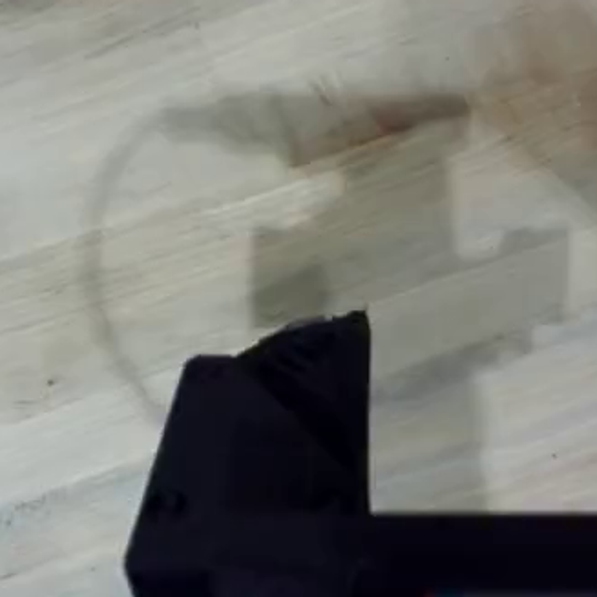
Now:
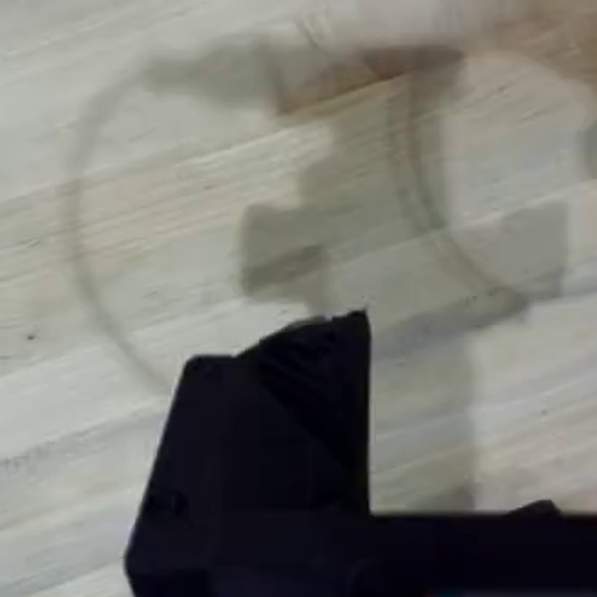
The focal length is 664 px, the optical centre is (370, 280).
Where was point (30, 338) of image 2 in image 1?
[50, 383]
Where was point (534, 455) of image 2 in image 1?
[544, 499]
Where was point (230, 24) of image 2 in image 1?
[246, 83]
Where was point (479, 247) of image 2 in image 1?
[486, 292]
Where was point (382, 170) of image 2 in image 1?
[391, 219]
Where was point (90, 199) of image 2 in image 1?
[111, 249]
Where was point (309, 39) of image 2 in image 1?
[320, 94]
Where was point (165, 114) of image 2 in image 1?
[183, 167]
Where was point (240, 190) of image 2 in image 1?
[254, 239]
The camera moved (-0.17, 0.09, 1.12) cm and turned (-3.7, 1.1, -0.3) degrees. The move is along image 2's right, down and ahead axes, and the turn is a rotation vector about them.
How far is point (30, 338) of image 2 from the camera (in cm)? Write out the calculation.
Match in image 1: (50, 383)
Lens distortion: small
With the camera's turn undone = (50, 383) rotated by (3.7, -1.1, 0.3) degrees = (36, 339)
Disparity in x = 36 - 30 = 6 px, too small to triangulate
Depth by eye ≈ 38.5 cm
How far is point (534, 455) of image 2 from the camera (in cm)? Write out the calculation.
Match in image 1: (544, 499)
Lens distortion: small
With the camera's turn undone = (544, 499) rotated by (3.7, -1.1, 0.3) degrees = (526, 452)
Disparity in x = 526 - 534 = -8 px, too small to triangulate
Depth by eye ≈ 43.8 cm
